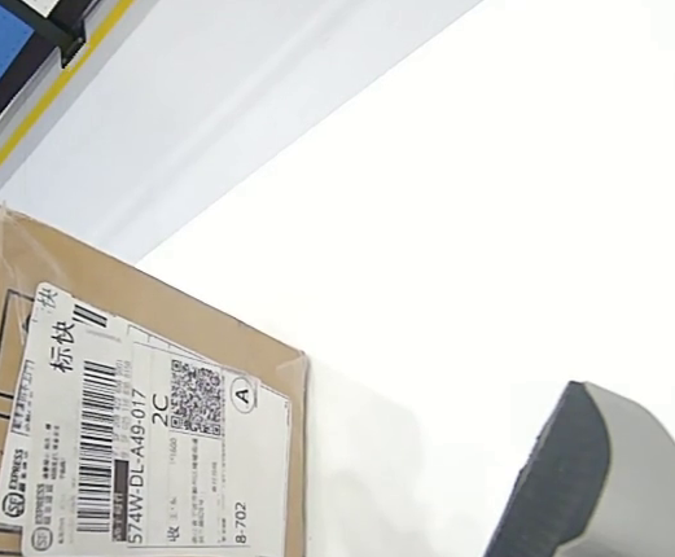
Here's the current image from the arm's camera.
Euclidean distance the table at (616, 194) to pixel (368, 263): 4.4 inches
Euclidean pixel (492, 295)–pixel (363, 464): 3.5 inches
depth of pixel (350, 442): 10.6 inches
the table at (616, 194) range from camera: 10.0 inches
